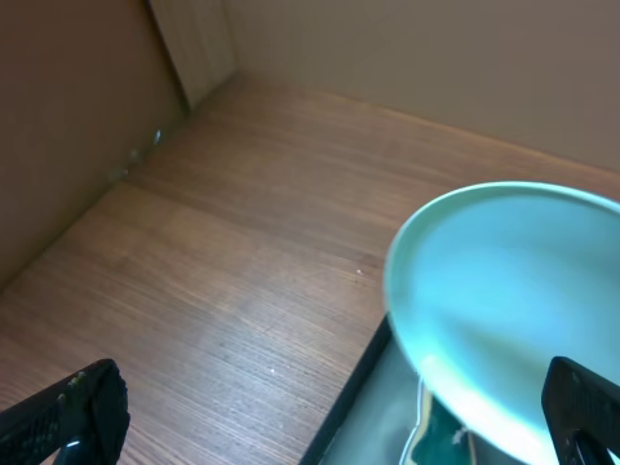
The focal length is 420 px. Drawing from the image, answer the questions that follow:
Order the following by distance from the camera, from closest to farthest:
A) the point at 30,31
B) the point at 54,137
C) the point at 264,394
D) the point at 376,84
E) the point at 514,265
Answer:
the point at 514,265
the point at 264,394
the point at 30,31
the point at 54,137
the point at 376,84

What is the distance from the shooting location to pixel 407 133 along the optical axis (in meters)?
0.581

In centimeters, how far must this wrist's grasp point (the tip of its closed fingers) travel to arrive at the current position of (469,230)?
16.5

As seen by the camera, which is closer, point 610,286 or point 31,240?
point 610,286

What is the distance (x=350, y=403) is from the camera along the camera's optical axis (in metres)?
0.371

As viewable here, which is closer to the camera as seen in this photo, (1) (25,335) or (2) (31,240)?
(1) (25,335)

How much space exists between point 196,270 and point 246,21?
0.397m

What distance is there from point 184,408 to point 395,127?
442 mm

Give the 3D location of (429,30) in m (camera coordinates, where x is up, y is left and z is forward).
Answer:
(0.246, -0.146, 0.499)

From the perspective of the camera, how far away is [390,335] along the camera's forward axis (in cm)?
40.2

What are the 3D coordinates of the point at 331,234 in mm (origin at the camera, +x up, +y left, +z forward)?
(-2, -26, 492)

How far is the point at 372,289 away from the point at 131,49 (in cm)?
43.8

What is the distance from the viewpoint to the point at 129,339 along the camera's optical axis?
440mm

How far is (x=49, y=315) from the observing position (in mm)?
468

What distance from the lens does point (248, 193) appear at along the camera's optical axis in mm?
545

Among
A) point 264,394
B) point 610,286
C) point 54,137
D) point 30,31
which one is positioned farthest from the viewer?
point 54,137

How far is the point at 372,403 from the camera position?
37.1cm

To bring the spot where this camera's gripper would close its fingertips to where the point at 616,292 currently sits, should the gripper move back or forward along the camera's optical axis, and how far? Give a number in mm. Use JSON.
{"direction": "forward", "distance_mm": 98}

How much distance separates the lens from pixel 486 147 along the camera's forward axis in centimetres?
54.9

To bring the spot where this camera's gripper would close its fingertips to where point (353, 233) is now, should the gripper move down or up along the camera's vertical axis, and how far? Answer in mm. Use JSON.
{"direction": "up", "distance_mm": 33}

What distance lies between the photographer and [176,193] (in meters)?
0.560

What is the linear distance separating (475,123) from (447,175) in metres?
0.096

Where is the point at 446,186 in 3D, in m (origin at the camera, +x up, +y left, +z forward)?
(0.058, -0.172, 0.517)

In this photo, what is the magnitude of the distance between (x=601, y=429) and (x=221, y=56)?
71.0cm

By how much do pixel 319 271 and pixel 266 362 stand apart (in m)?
0.112

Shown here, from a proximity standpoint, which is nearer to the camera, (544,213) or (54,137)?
(544,213)

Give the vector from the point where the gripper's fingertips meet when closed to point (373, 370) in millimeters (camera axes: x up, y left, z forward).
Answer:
(-95, -55, 293)
